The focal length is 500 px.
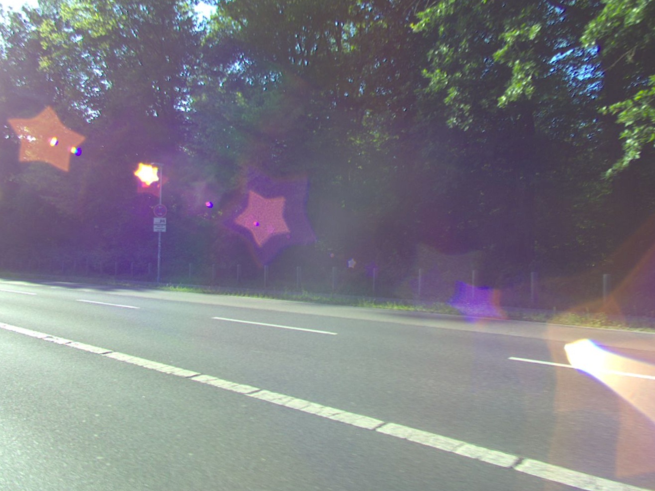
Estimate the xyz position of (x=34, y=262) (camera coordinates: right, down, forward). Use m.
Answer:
(-21.72, 1.22, 35.84)

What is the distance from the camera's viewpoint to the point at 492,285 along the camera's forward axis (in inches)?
638

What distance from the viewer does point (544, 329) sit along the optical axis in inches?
348

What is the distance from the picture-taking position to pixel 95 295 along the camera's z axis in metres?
16.1

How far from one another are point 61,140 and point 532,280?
26137 mm

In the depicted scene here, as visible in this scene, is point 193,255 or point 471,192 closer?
point 471,192

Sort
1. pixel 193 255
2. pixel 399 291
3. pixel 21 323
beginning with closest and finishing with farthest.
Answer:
pixel 21 323
pixel 399 291
pixel 193 255

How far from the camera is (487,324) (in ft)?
30.7

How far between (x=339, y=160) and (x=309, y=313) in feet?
43.0

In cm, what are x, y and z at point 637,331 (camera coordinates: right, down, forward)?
(520, 140, 866)

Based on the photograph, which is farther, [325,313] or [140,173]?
[140,173]

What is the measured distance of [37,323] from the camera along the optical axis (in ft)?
33.2

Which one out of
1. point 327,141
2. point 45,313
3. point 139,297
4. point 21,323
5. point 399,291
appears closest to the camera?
point 21,323

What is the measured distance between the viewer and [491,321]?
9904 millimetres

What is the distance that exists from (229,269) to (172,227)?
4.27 meters

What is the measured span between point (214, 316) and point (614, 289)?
10.7m

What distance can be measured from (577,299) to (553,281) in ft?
3.67

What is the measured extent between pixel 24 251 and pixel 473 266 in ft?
118

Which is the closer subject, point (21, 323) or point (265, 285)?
point (21, 323)

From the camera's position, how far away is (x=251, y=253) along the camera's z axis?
80.0 feet

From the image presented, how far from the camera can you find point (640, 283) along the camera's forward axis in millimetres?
14087

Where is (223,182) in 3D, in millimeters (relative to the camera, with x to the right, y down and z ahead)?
(-4517, -2675, 21262)

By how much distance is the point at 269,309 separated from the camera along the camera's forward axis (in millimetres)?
12036
